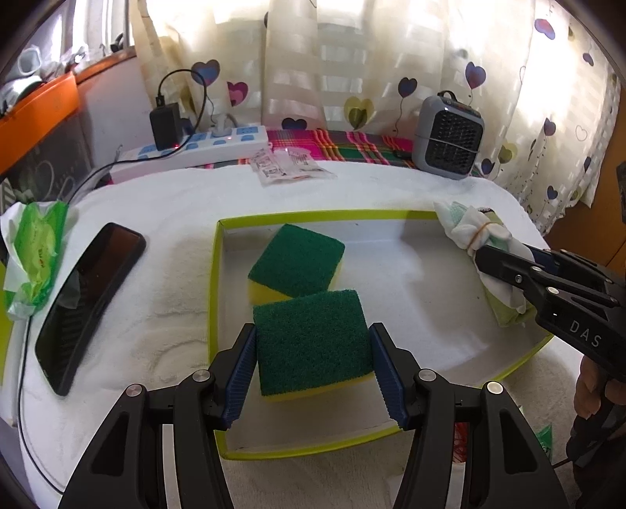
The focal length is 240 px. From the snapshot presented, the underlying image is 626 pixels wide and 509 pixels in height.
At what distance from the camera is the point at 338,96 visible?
1.151 ft

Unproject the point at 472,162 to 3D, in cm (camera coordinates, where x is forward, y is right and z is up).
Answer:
(31.3, 26.8, 17.5)

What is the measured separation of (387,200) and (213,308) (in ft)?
0.716

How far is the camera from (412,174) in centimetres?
32.6

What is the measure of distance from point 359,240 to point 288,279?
87 millimetres

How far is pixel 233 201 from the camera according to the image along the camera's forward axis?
228 mm

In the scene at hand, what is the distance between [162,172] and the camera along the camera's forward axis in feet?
0.826

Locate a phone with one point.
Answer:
(86, 302)

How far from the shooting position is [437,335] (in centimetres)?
15.9

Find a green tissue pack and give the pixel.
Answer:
[35,251]

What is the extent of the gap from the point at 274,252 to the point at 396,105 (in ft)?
1.314

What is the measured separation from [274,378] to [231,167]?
261 millimetres

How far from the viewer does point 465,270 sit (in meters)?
0.202

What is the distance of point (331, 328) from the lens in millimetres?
112

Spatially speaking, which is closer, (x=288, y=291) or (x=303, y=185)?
(x=288, y=291)

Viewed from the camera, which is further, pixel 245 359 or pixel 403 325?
pixel 403 325

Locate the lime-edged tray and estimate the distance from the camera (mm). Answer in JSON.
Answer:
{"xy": [213, 282], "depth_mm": 135}

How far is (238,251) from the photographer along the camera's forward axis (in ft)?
0.605

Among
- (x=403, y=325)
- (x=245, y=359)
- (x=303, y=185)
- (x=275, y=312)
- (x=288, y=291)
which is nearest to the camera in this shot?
(x=245, y=359)

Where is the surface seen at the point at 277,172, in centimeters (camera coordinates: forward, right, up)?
(24.8, -3.9, 10.3)

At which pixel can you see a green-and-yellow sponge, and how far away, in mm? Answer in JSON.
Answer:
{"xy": [311, 343], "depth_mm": 108}
